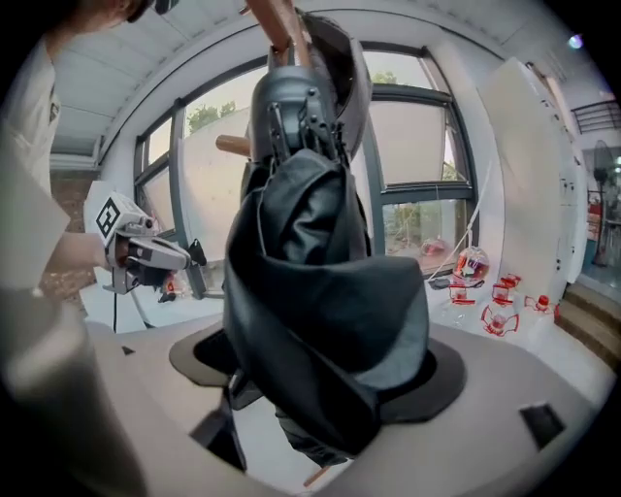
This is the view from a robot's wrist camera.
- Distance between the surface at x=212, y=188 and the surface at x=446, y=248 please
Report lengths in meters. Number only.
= 2.242
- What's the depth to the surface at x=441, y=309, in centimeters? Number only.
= 66.8
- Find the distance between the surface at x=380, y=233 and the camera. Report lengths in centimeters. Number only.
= 94.7
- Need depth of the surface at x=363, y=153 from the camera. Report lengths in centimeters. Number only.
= 84.6
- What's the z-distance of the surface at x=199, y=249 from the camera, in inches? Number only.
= 47.1
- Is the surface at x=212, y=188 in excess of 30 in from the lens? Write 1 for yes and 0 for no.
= 1
